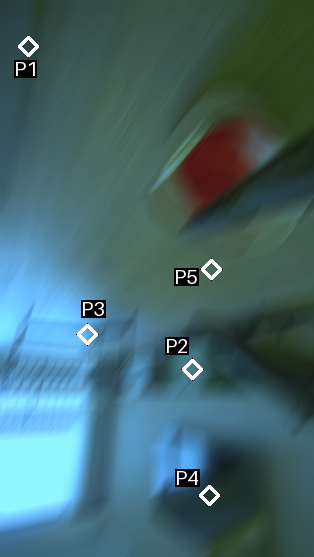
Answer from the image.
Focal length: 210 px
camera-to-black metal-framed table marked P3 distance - 1.56 metres
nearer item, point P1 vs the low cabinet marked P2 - point P1
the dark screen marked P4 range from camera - 1.51 metres
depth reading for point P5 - 0.92 metres
